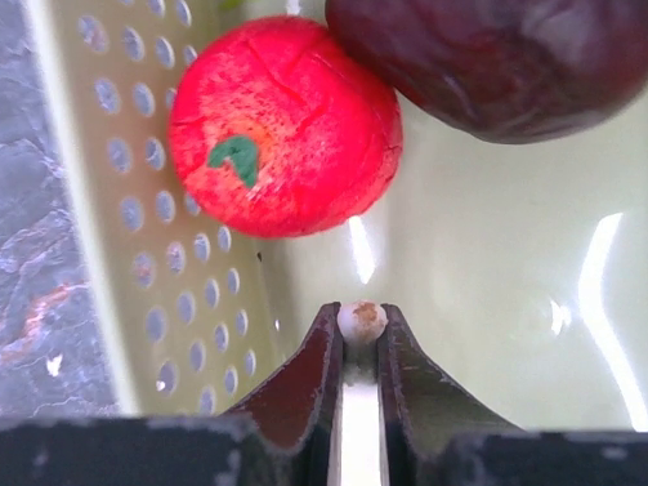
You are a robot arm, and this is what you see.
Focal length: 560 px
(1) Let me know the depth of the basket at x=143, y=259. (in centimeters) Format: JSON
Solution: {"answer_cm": 14.5}
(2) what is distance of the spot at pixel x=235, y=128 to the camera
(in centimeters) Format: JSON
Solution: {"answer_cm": 13.8}
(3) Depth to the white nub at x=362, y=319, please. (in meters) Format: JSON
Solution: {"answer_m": 0.132}
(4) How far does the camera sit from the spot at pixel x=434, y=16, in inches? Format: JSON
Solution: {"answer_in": 4.9}
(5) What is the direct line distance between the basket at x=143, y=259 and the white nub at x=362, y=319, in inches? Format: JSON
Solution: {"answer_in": 2.3}
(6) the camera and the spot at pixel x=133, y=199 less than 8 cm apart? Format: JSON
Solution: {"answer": false}
